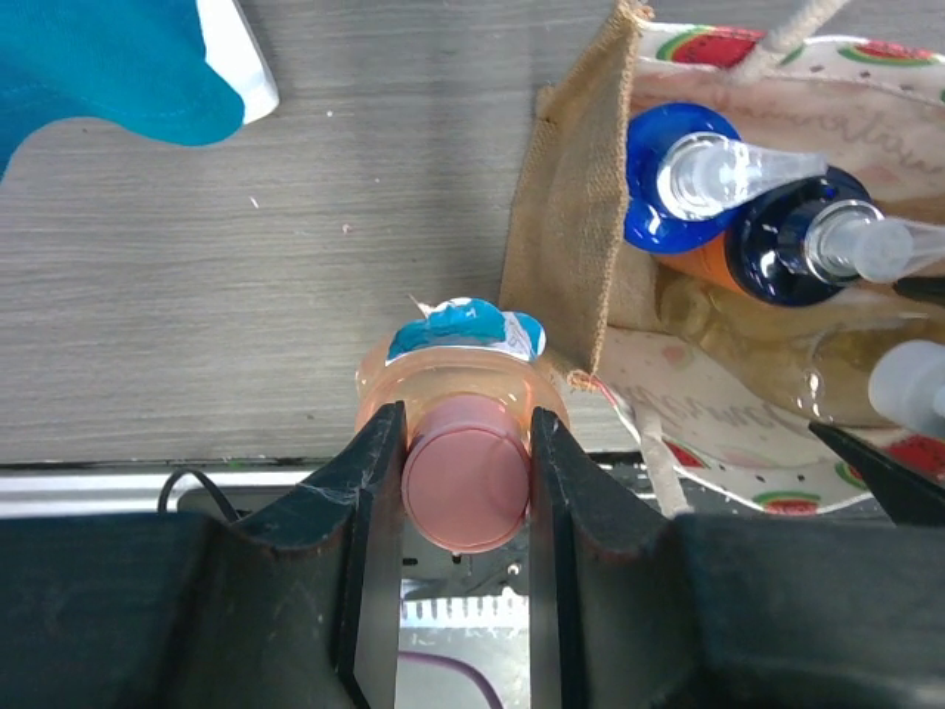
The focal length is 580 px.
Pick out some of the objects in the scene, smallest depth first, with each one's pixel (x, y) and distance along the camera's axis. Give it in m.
- blue spray bottle: [690, 172], 0.177 m
- dark blue bottle: [799, 244], 0.200 m
- clear bottle with yellow liquid: [817, 362], 0.233 m
- burlap tote bag: [876, 110], 0.251 m

